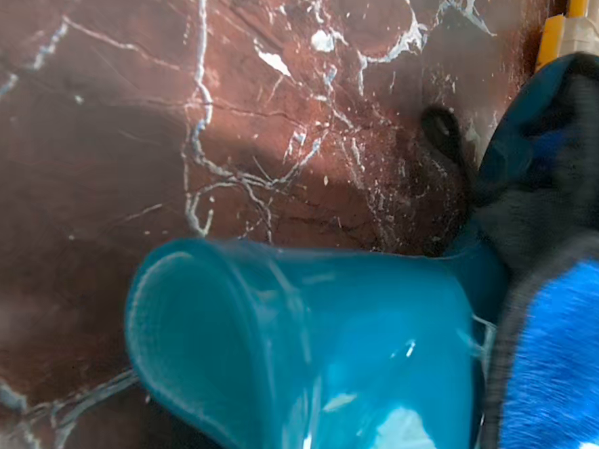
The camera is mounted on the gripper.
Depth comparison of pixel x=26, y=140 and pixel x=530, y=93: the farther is pixel x=530, y=93.
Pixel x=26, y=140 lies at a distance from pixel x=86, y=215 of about 2.0 cm.
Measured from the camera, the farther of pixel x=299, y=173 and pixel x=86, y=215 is pixel x=299, y=173.
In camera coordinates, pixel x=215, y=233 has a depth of 14.0 cm.
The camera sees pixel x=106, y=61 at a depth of 10.9 cm.
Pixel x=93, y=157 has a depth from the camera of 10.8 cm.
